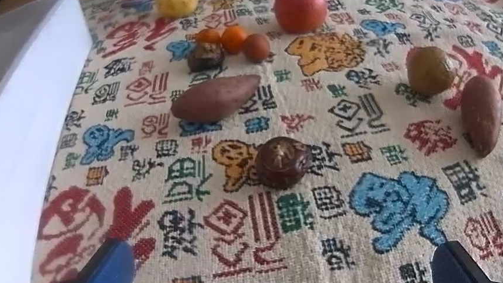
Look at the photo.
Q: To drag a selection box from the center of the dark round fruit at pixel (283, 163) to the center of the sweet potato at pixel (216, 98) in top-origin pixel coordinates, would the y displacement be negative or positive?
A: negative
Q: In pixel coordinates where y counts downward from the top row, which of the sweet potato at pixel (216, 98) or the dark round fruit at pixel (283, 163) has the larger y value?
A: the dark round fruit
